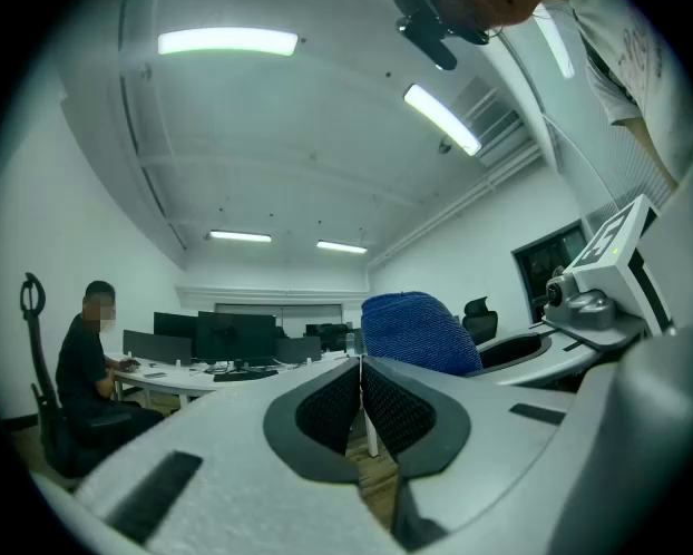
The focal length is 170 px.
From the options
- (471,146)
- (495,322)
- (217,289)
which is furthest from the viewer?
(217,289)

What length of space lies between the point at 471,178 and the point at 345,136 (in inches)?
93.25

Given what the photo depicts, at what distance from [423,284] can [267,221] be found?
3.668 m

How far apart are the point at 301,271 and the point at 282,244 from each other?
86.9 centimetres

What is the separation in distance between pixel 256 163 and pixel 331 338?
3463mm

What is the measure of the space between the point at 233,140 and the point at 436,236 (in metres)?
3.884

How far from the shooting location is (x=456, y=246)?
276.7cm

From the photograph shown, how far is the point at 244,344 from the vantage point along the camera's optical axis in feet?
3.791

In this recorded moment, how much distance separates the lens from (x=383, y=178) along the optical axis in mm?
2628

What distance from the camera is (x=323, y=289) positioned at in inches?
179.94

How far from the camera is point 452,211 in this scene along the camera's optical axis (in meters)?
2.628

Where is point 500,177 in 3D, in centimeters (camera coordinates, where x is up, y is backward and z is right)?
(147.8, -169.2, 226.1)

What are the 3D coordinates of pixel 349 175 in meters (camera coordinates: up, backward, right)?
(1.706, -2.551, 0.033)

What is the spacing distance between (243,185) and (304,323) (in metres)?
3.480

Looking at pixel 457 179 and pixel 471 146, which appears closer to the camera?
pixel 471 146

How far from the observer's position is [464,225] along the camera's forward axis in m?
2.612

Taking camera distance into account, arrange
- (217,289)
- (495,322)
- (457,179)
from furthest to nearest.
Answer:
(217,289) → (457,179) → (495,322)

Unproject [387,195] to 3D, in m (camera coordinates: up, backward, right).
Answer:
(1.556, -2.934, 0.760)

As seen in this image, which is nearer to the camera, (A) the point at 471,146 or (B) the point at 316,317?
(A) the point at 471,146

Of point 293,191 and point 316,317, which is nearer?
point 293,191

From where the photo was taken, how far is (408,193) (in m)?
2.937

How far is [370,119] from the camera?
5.551ft

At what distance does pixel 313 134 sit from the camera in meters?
1.848
